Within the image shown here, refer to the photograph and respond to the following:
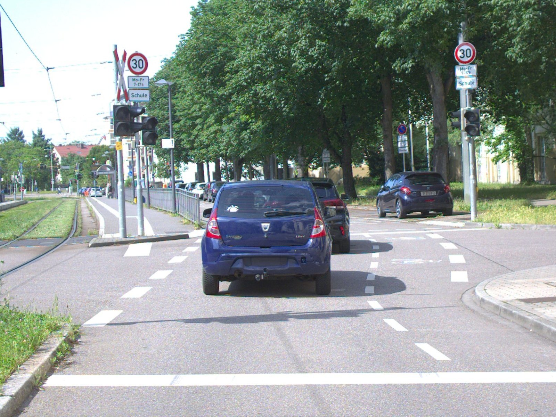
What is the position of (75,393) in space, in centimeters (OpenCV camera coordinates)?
(-143, 130, 840)

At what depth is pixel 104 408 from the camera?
7.87 metres

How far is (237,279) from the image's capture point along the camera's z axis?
15.7 meters

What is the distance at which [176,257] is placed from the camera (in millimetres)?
22380

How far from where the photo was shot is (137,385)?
8.72 meters

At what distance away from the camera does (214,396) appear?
8300mm

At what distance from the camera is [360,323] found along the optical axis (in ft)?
41.0

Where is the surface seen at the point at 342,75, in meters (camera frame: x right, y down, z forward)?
(2.78, -5.70, 51.31)

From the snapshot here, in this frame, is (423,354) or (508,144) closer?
(423,354)

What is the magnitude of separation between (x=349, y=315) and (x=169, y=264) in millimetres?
7930

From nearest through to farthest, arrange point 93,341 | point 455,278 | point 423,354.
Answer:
point 423,354
point 93,341
point 455,278

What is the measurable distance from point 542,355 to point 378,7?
82.3 ft

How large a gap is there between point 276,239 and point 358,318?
2435 mm

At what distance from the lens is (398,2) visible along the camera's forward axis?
32.3 m

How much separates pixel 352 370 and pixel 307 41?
36555mm

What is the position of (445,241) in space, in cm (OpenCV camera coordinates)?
(347, 68, 2470)

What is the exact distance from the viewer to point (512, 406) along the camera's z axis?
26.1 ft

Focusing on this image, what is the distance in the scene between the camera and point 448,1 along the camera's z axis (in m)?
31.0

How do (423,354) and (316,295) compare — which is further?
(316,295)

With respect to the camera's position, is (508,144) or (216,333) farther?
(508,144)

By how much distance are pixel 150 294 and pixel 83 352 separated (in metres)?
5.17

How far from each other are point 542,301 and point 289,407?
250 inches

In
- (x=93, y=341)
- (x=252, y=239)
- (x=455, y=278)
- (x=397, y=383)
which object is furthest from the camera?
(x=455, y=278)
